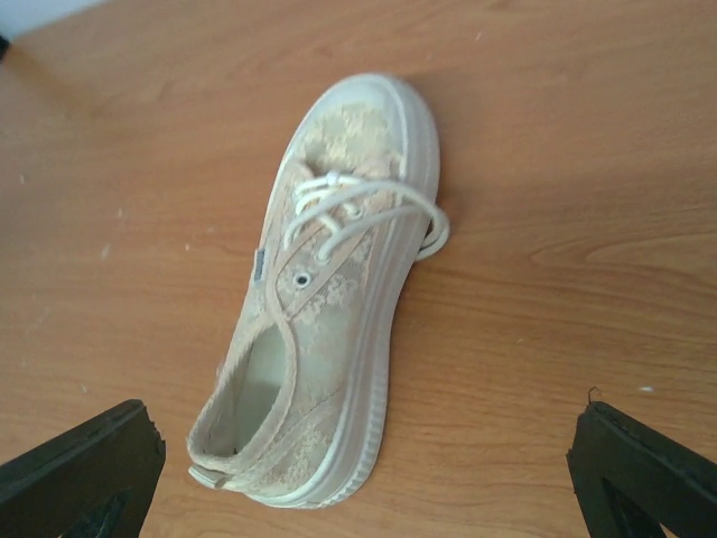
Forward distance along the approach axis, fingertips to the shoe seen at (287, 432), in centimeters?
Still 6.3 cm.
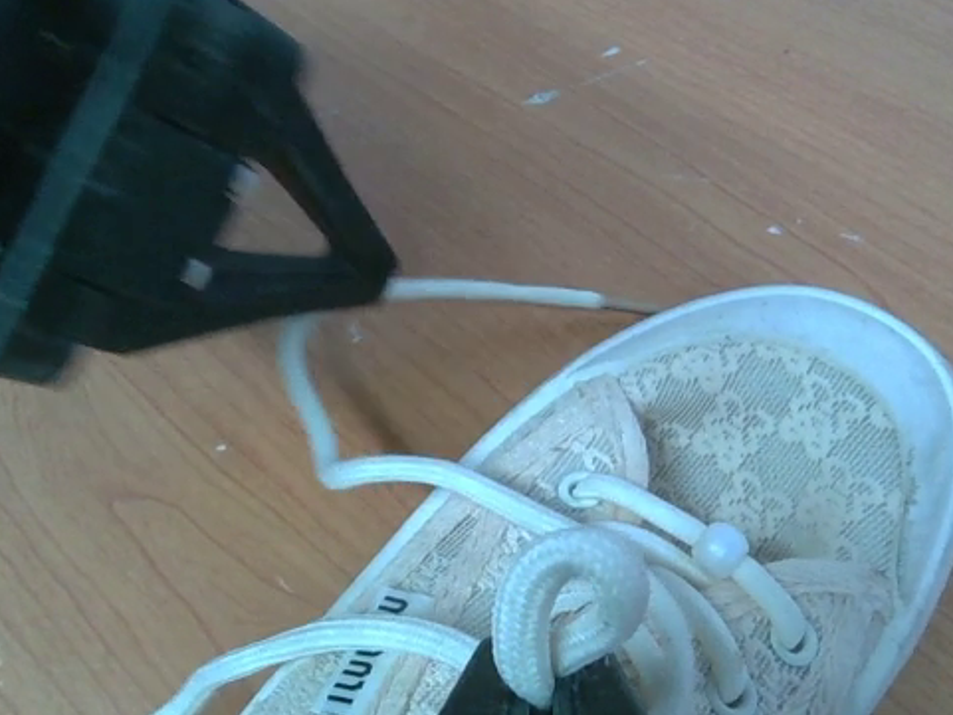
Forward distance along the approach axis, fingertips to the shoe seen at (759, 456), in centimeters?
Still 6.8 cm.
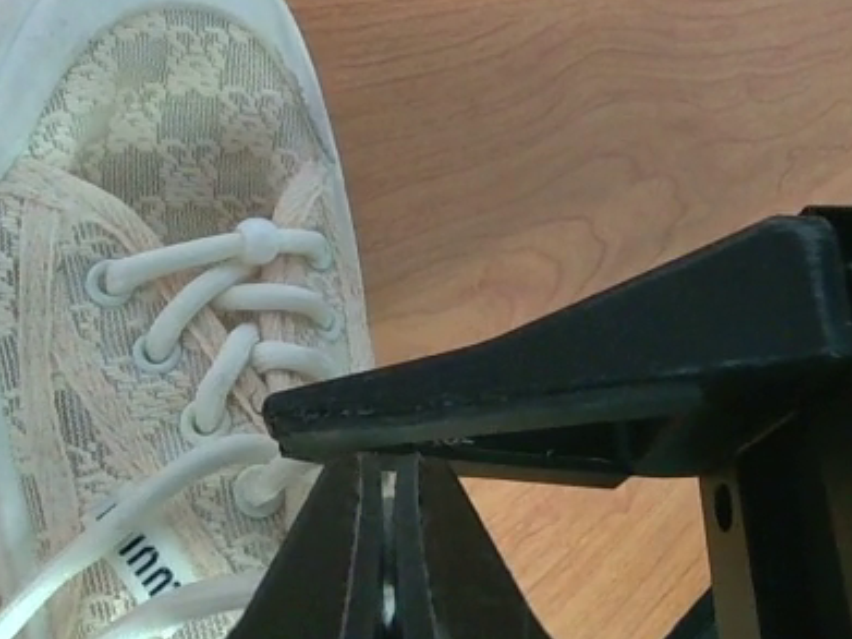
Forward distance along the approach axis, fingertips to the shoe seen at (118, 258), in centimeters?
Still 7.0 cm.
